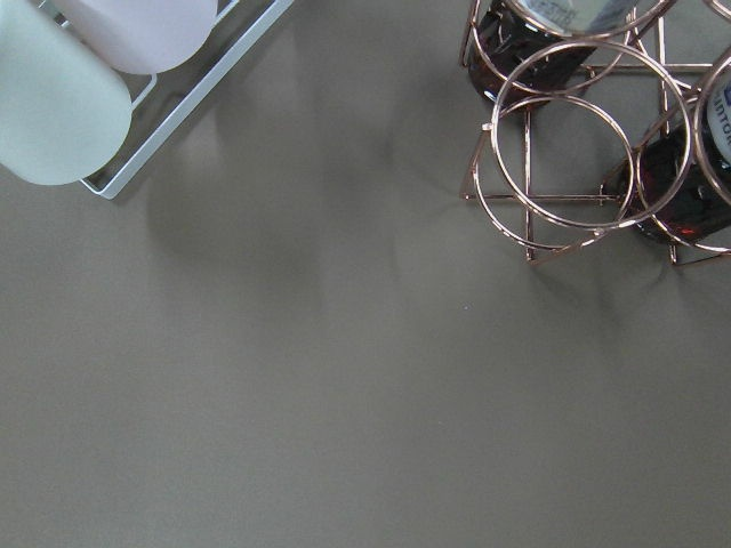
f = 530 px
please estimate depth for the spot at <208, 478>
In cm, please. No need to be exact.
About 34 cm.
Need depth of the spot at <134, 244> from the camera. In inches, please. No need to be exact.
It's 14 in away.
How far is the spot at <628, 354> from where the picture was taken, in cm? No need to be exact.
Close to 33 cm.
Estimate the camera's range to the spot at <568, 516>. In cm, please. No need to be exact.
It's about 33 cm away.
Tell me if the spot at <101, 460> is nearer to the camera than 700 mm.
Yes.
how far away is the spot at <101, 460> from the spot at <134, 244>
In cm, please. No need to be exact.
Roughly 14 cm.
